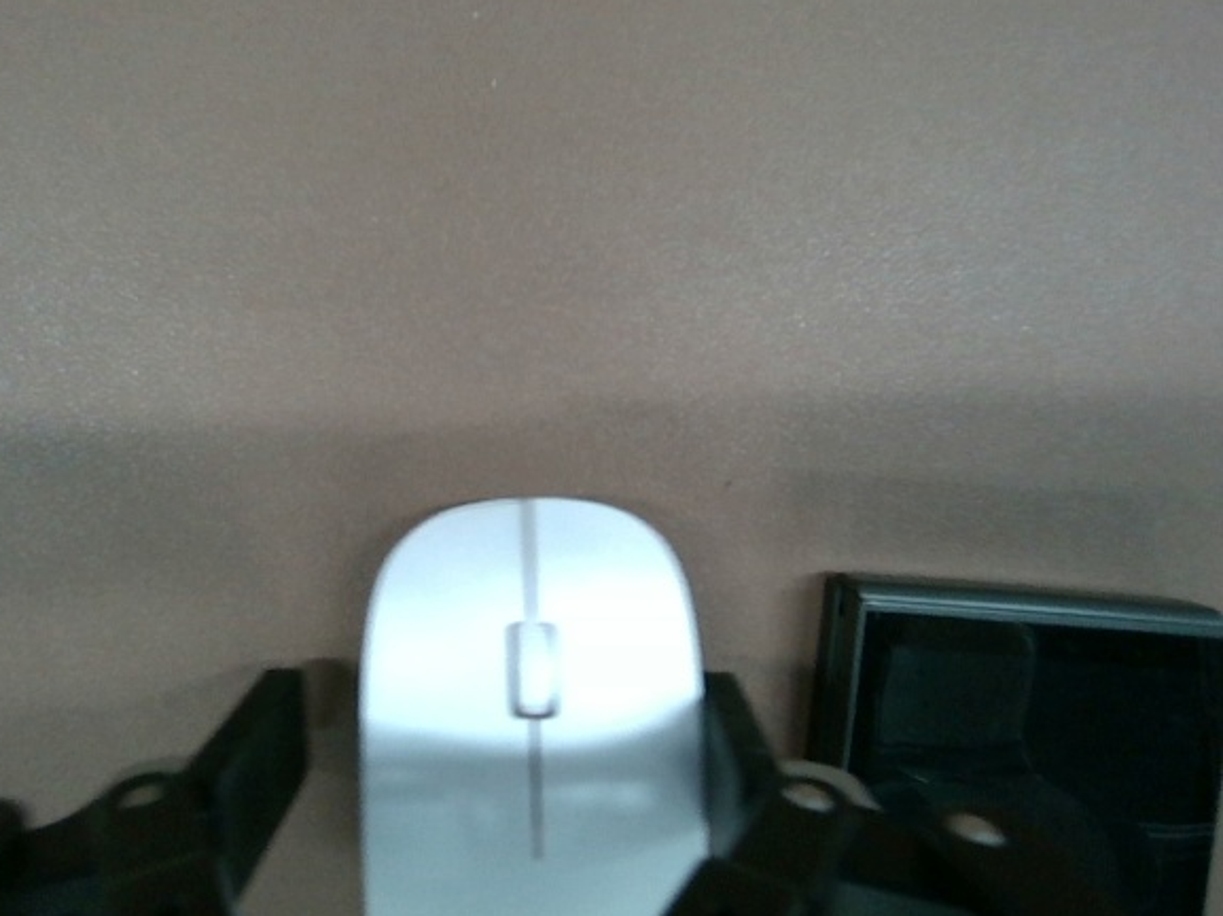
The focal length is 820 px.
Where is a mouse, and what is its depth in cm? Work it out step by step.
Pixel: (533, 683)
Opposite edges: (359, 712), (700, 712)
Span in the image = 700 - 359 = 341 px
Physical span ≈ 5.4 cm
Depth = focal length · physical span / span in the image = 820 · 5.4 / 341 = 13.0 cm
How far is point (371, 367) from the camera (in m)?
0.150
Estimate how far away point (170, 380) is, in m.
0.148
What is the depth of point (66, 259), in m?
0.147
